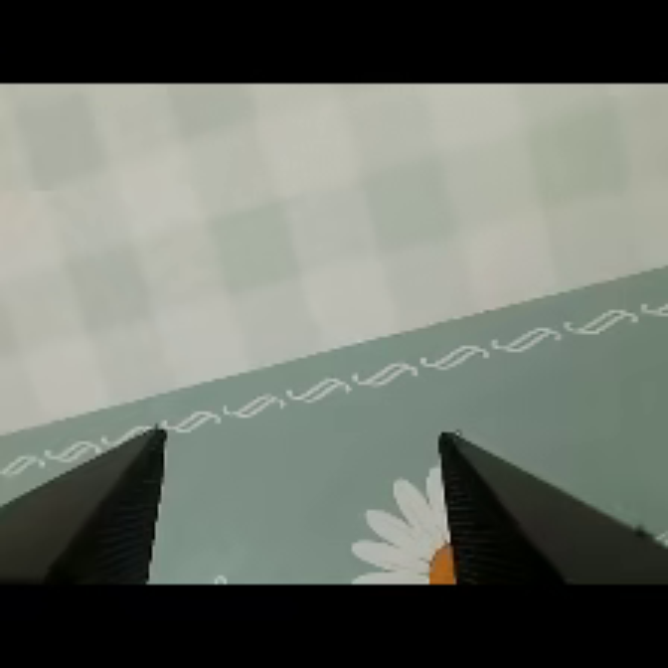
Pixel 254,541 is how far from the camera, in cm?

38.7

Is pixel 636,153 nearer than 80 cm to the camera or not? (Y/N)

Y.

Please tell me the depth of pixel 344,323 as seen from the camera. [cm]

35.6

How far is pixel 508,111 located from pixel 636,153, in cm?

6.0

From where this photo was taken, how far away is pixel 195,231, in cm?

35.5

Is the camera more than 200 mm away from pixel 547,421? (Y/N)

Y.

